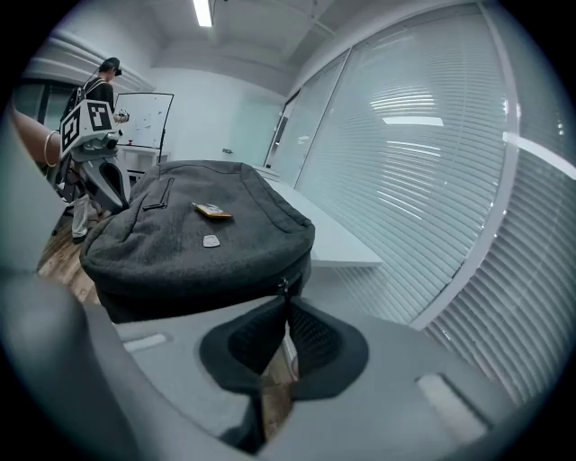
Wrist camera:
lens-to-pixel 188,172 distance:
27.1 centimetres.
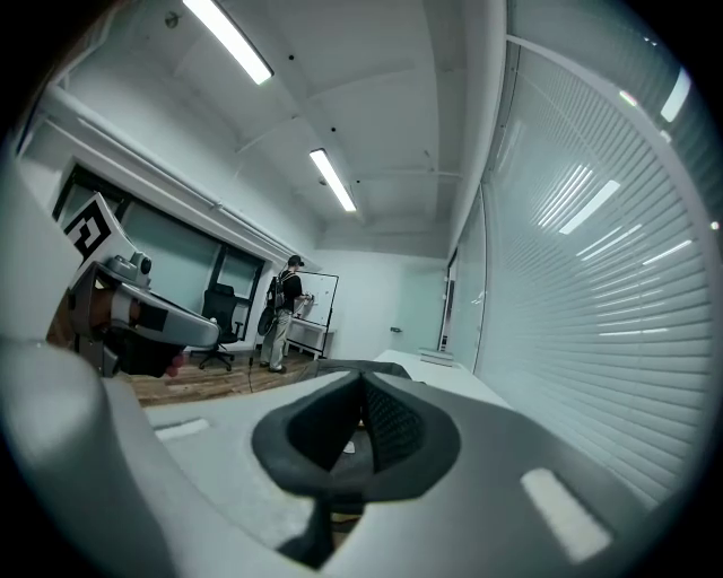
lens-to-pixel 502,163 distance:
73.8 centimetres.
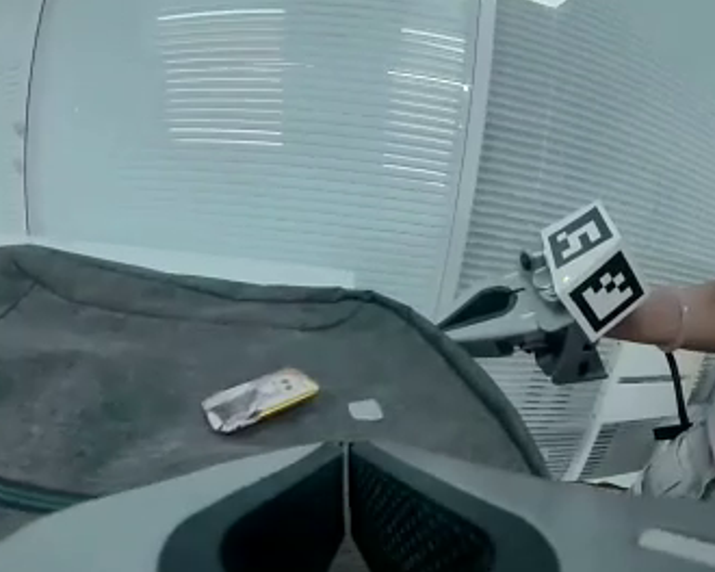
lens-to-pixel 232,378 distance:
21.9 centimetres.
